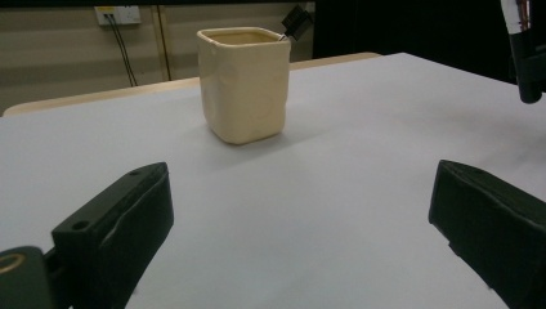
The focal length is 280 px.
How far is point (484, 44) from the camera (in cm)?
94.0
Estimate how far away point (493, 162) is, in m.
0.31
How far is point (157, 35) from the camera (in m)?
1.36
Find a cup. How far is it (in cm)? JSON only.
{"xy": [244, 53], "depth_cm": 25.4}
